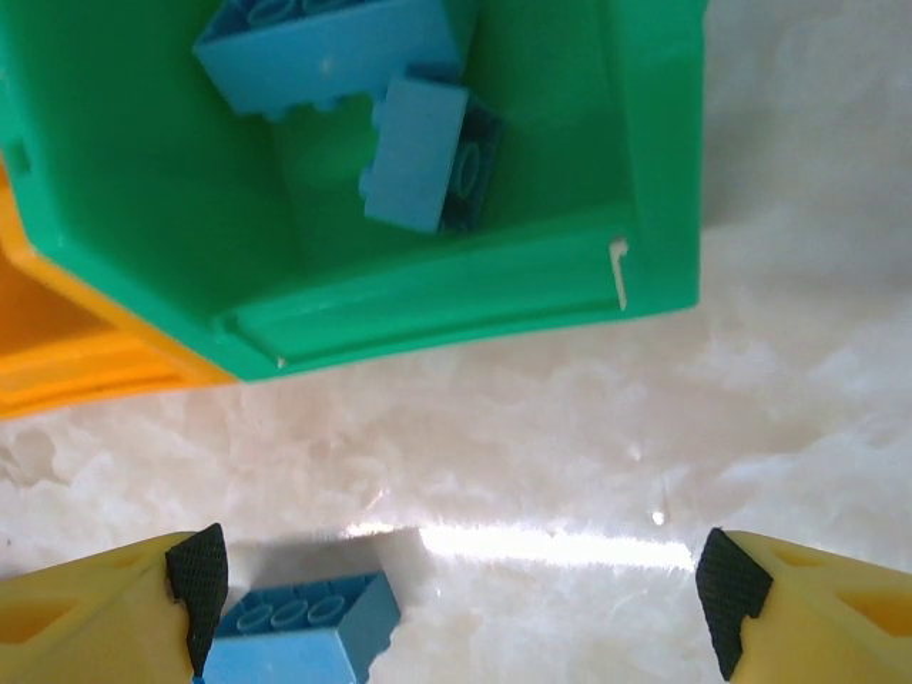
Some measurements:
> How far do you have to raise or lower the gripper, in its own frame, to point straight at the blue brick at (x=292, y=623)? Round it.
9 centimeters down.
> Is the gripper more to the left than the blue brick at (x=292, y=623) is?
No.
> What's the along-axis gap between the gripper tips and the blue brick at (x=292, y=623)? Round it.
Approx. 6 centimeters.
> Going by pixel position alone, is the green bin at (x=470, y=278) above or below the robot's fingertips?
Above.
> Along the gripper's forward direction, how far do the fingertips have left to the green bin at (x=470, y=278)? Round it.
Approx. 5 centimeters.
